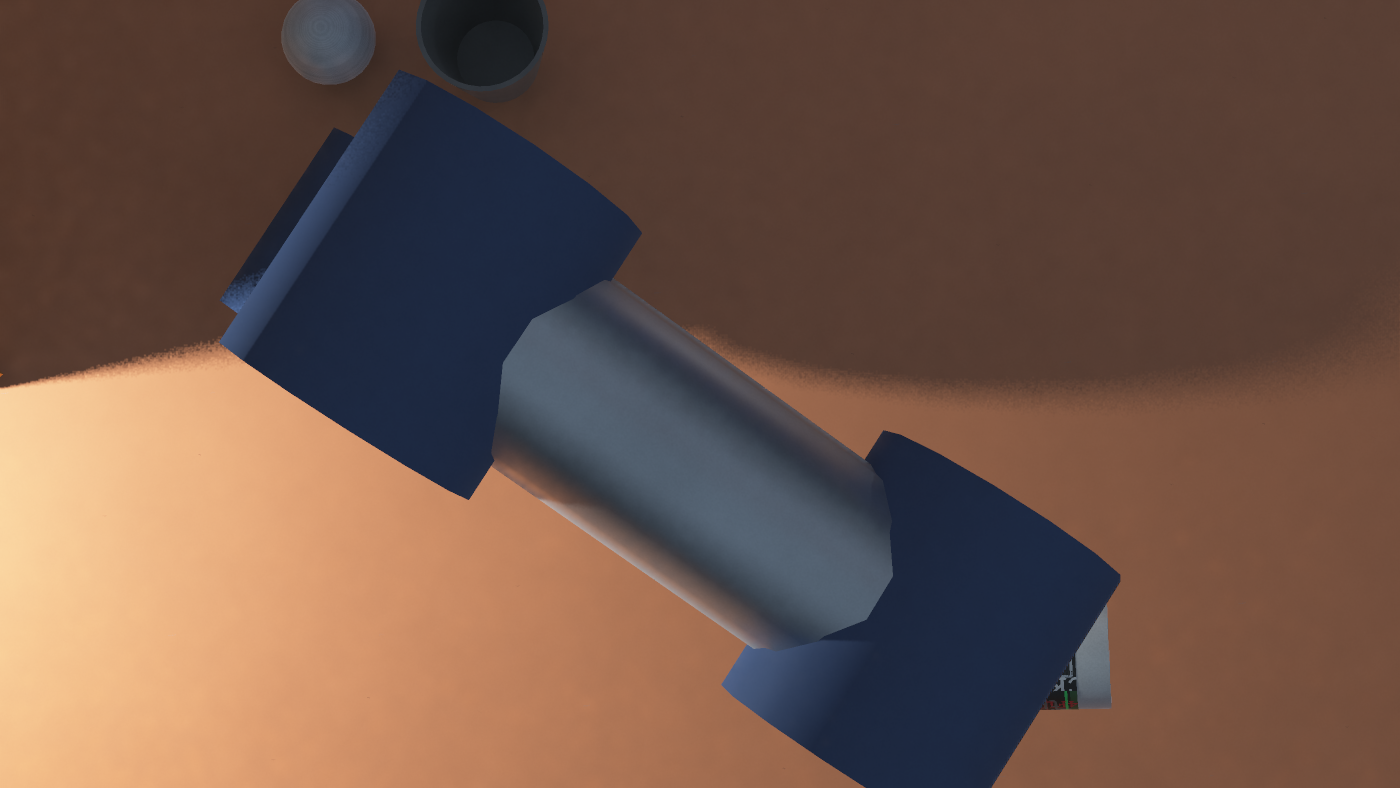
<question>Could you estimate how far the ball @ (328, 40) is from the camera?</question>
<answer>About 1.25 m.</answer>
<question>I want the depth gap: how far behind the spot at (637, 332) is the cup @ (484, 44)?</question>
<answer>My estimate is 0.60 m.</answer>
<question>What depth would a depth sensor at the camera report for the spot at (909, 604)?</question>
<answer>Roughly 0.71 m.</answer>
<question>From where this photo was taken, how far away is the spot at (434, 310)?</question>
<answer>Around 0.67 m.</answer>
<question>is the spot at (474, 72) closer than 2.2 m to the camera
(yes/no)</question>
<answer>Yes</answer>
